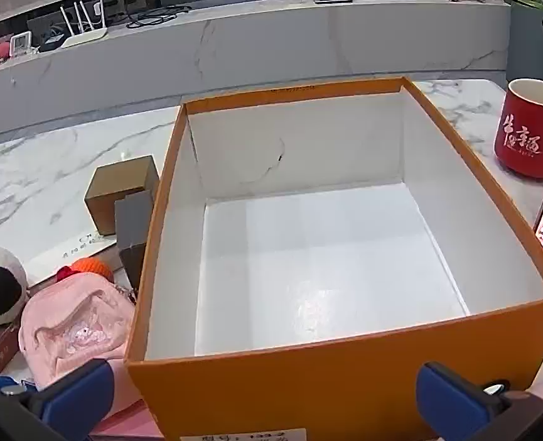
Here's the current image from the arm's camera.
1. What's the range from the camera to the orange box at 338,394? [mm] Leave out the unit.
210
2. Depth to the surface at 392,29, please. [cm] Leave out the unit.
167.9
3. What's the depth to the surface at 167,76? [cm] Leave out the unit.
177.4
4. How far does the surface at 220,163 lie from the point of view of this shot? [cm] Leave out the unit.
45.2
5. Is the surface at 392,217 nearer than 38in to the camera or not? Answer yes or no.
yes
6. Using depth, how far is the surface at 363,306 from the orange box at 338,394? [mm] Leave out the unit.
141
